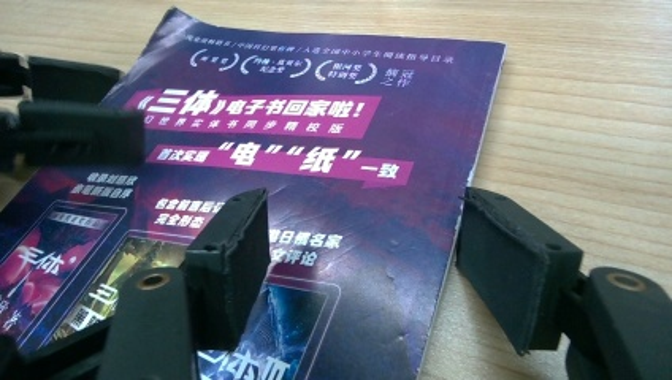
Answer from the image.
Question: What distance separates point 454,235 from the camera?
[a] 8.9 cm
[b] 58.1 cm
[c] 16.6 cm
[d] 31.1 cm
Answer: [a]

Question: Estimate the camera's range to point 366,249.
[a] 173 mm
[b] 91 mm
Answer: [b]

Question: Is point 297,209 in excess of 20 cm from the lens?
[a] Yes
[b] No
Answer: [b]

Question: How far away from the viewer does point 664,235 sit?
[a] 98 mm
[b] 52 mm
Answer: [a]

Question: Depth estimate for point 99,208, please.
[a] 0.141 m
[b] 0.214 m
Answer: [a]

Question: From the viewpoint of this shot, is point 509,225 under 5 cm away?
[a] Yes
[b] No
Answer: [b]

